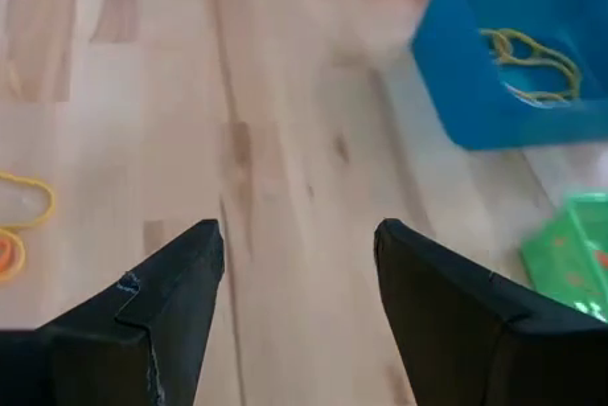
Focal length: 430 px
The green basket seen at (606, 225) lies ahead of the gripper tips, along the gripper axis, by 14.1 cm.
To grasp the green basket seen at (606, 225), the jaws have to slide right.
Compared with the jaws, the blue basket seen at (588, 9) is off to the right.
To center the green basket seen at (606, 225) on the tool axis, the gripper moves 20.3 cm right and 7.3 cm down.
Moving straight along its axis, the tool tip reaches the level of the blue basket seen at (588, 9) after 29.2 cm.
